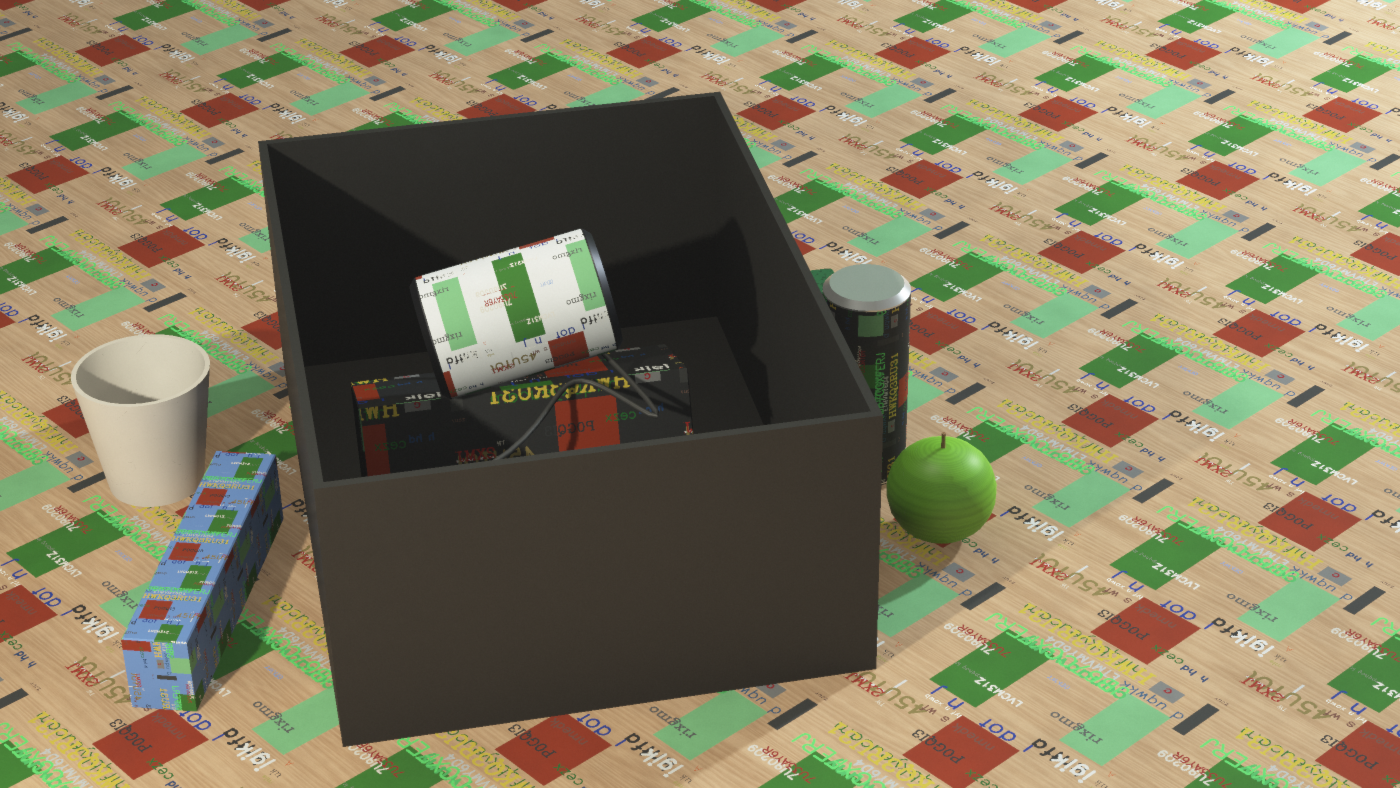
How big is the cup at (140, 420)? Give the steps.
Real span ≈ 10.8 cm
Edges: (140, 335), (140, 506)
Span in the image = 506 - 335 = 171 px
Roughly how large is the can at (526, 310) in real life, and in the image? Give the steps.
Real span ≈ 10.9 cm
Edges: (424, 341), (608, 286)
Span in the image = sqrt((608 - 424)^2 + (341 - 286)^2) = 192 px
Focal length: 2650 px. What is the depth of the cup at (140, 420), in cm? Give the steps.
Depth = focal length * real span / span in the image = 2650 * 10.8 / 171 = 167.4 cm
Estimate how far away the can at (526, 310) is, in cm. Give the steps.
Depth = focal length * real span / span in the image = 2650 * 10.9 / 192 = 150.4 cm
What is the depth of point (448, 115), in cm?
209.0
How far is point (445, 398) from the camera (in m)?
1.559
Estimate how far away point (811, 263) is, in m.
1.883
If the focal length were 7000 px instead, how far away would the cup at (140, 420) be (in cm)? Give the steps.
Depth = focal length * real span / span in the image = 7000 * 10.8 / 171 = 442.1 cm
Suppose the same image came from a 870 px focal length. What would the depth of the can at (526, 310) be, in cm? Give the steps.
Depth = focal length * real span / span in the image = 870 * 10.9 / 192 = 49.4 cm
